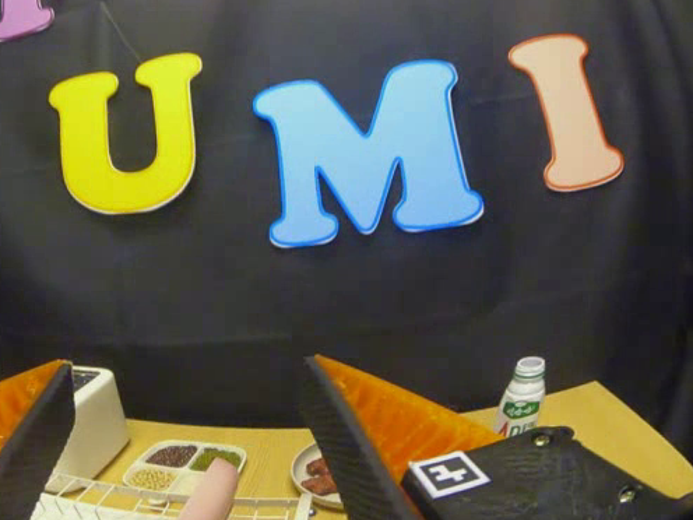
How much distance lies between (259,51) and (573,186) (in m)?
0.64

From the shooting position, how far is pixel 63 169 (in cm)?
75.7

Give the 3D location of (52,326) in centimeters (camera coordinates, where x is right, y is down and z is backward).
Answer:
(-57.8, 18.0, -78.9)

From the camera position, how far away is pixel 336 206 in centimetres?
77.5

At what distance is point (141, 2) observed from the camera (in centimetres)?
72.3

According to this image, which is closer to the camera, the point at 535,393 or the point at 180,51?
the point at 535,393

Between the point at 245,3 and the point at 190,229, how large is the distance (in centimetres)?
51.1

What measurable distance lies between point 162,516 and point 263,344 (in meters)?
0.39

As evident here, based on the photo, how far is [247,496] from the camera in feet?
1.82

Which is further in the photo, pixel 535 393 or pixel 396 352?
pixel 396 352

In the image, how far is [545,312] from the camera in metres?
0.78

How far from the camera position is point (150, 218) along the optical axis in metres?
0.77

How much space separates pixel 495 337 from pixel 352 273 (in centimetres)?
29.7

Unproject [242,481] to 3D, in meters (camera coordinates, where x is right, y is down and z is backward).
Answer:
(-0.118, 0.378, -0.594)

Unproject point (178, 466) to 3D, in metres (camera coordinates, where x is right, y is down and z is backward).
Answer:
(-0.221, 0.372, -0.605)

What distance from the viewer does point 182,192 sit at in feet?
2.52

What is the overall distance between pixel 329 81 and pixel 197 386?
2.227ft

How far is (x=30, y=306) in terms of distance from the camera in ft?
2.57

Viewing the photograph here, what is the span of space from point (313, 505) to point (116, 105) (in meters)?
0.85

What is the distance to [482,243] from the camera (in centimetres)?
77.7

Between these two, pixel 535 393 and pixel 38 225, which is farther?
pixel 38 225
